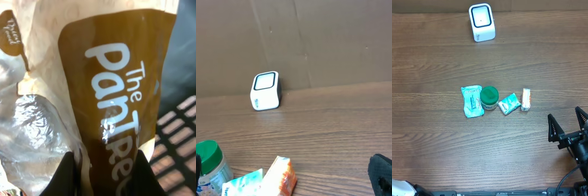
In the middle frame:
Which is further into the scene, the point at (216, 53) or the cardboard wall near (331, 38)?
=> The point at (216, 53)
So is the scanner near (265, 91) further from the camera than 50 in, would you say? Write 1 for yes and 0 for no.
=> 0
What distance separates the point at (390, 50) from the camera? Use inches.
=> 21.2 in
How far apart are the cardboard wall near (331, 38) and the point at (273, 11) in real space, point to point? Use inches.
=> 8.2 in
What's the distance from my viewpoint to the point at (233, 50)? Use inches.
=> 27.1 in
